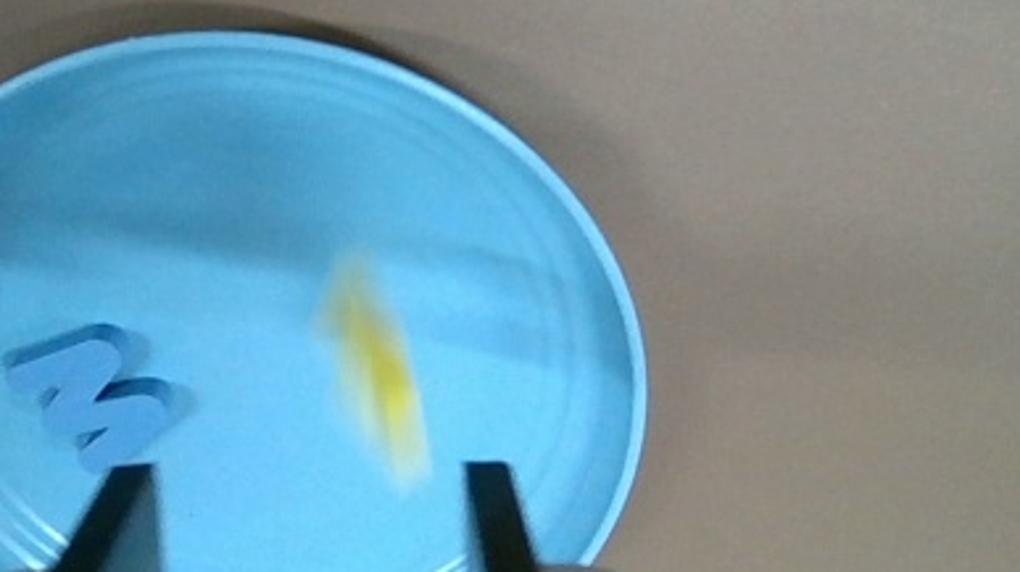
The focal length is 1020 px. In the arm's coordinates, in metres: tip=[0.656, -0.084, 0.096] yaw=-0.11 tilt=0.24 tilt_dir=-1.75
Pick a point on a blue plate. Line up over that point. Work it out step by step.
Blue plate: at (243, 162)
Spot straight below the gripper: (335, 244)
Offset right in the image ≈ -0.022 m
Offset up in the image ≈ 0.023 m
Image right, in the arm's axes = (cos(yaw), sin(yaw)) = (cos(-0.11), sin(-0.11)) = (0.994, -0.110)
Image up, in the arm's axes = (-sin(yaw), cos(yaw)) = (0.110, 0.994)
Move = offset right * image right + offset up * image up = -0.022 * (0.994, -0.110) + 0.023 * (0.110, 0.994) = (-0.019, 0.025) m
New position = tip + move = (0.656, -0.084) + (-0.019, 0.025) = (0.637, -0.059) m
Distance to move = sqrt((-0.019)^2 + 0.025^2) = 0.031 m
Lined up already (within 0.02 m)? 0.031 >= 0.02, so no
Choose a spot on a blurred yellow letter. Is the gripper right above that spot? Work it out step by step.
Blurred yellow letter: at (378, 370)
Spot straight below the gripper: (335, 244)
Offset right in the image ≈ 0.010 m
Offset up in the image ≈ -0.036 m
Image right, in the arm's axes = (cos(yaw), sin(yaw)) = (cos(-0.11), sin(-0.11)) = (0.994, -0.110)
Image up, in the arm's axes = (-sin(yaw), cos(yaw)) = (0.110, 0.994)
Move = offset right * image right + offset up * image up = 0.010 * (0.994, -0.110) + (-0.036) * (0.110, 0.994) = (0.006, -0.037) m
New position = tip + move = (0.656, -0.084) + (0.006, -0.037) = (0.662, -0.121) m
Distance to move = sqrt(0.006^2 + (-0.037)^2) = 0.037 m
Lined up (within 0.02 m)? 0.037 >= 0.02, so no
